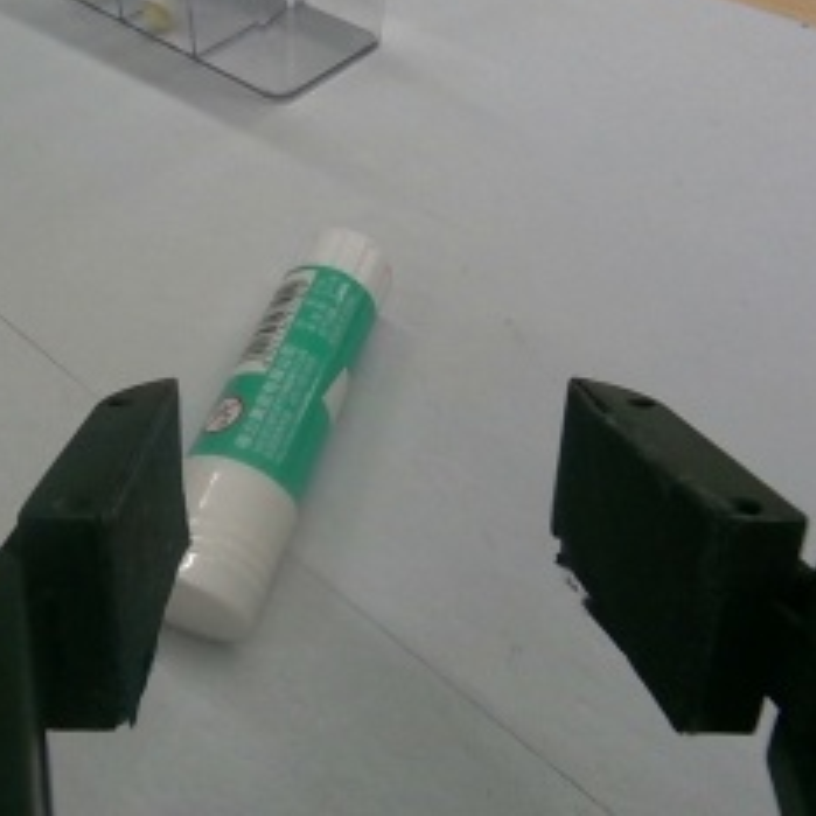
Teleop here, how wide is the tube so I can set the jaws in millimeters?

23 millimeters

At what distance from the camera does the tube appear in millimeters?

151 millimeters

